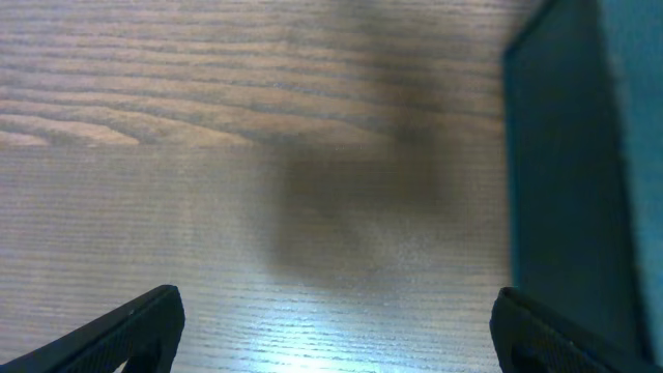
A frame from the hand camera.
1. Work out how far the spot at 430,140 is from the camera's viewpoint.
Roughly 199 mm
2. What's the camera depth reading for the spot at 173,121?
Roughly 210 mm
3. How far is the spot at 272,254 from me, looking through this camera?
Roughly 192 mm
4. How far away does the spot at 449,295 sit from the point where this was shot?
Roughly 183 mm
